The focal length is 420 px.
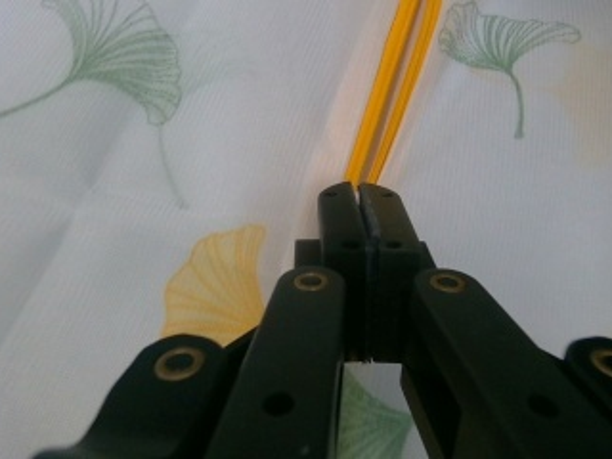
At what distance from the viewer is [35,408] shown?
100 millimetres

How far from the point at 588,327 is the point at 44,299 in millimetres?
148

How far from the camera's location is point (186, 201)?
4.62 inches

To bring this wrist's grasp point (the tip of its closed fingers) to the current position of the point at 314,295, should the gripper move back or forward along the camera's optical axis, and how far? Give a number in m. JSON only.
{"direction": "back", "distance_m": 0.042}

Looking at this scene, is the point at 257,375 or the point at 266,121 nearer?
the point at 257,375

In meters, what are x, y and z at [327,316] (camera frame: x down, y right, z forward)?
(0.014, 0.004, 0.064)

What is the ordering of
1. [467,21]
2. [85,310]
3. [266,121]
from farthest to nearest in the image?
[467,21], [266,121], [85,310]

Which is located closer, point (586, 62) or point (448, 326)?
point (448, 326)

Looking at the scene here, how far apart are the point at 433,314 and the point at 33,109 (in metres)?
0.122

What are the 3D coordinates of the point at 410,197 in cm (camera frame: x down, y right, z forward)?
(-0.9, 3.2, 12.4)

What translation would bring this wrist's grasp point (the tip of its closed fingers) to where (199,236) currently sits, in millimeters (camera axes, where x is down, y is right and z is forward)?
(-5, -45, 3)

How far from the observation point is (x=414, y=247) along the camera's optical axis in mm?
79

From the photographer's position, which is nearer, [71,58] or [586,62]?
[71,58]

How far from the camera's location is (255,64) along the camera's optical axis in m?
0.133

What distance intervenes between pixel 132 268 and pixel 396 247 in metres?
0.071

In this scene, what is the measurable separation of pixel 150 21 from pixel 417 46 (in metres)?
0.089

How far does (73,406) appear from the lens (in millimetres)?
101

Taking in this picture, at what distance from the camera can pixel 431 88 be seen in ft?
0.447

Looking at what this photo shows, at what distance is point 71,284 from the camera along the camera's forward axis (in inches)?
4.28

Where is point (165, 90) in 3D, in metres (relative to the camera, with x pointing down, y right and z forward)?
(-0.042, -0.042, 0.127)

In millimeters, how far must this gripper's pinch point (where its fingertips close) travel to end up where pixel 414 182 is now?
30

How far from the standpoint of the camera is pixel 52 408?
3.94 inches

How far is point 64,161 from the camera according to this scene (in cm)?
11.8

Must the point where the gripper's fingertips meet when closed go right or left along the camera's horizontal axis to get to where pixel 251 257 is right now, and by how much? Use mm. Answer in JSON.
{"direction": "left", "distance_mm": 31}

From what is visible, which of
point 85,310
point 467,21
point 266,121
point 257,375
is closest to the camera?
point 257,375

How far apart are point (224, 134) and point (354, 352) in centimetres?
7.5

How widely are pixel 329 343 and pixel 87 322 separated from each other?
2.99 inches
